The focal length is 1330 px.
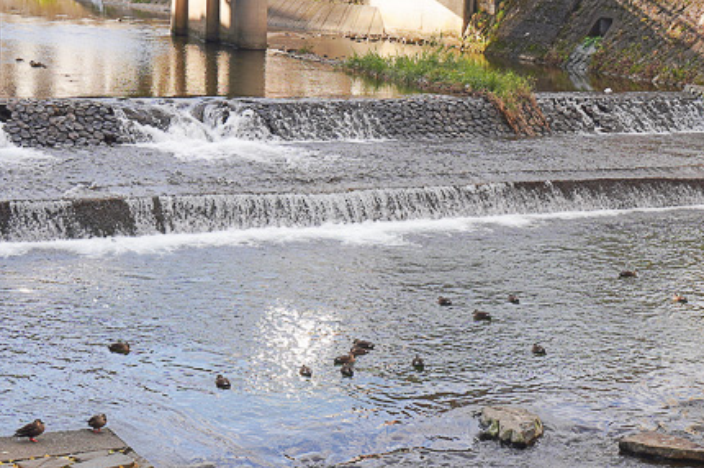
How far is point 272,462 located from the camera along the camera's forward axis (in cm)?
1252

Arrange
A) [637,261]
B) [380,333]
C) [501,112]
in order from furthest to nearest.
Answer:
[501,112] → [637,261] → [380,333]

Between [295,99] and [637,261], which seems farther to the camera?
[295,99]

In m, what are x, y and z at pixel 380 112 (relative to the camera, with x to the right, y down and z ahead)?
(0.64, -2.72, 29.84)

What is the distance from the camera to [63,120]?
89.7 feet

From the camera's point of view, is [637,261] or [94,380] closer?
[94,380]

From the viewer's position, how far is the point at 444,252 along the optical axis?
20643mm

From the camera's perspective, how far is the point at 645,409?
14.1 metres

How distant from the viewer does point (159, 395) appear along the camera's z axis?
14.2 meters

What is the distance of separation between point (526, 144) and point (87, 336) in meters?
15.1

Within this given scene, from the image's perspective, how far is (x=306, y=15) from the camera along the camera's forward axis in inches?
2259

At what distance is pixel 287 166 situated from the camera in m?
25.6

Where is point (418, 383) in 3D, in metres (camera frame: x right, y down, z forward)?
(0.73, 1.64, 14.77)

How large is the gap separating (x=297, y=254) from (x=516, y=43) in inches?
1060

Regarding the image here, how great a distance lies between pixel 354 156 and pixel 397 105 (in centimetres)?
365

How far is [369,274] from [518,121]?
1205cm

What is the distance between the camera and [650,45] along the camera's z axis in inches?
1561

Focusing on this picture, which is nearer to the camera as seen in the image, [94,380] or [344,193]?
[94,380]

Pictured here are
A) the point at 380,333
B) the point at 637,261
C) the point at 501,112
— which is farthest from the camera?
the point at 501,112

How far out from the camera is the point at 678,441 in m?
12.8

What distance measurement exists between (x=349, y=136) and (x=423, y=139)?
5.29 ft

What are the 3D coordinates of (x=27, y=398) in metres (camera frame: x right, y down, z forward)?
(-3.17, 1.61, 13.77)

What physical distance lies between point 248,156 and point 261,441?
46.2 ft
